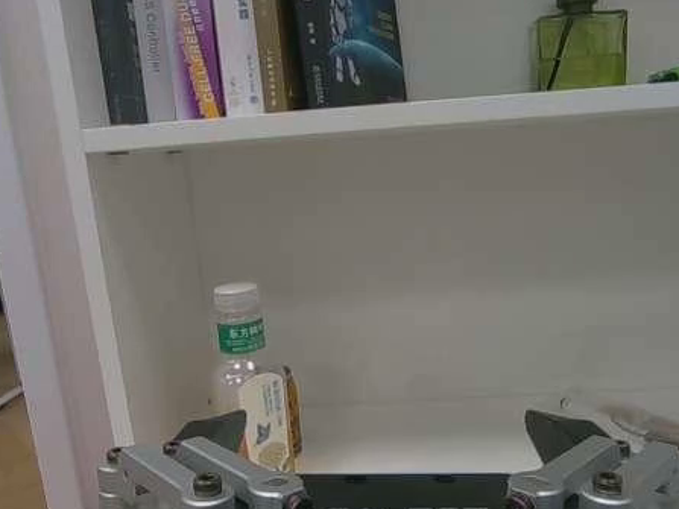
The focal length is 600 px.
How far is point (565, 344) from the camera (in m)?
0.73
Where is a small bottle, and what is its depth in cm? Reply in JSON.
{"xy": [582, 41], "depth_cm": 61.4}
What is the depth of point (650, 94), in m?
0.42
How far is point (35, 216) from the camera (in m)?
0.74
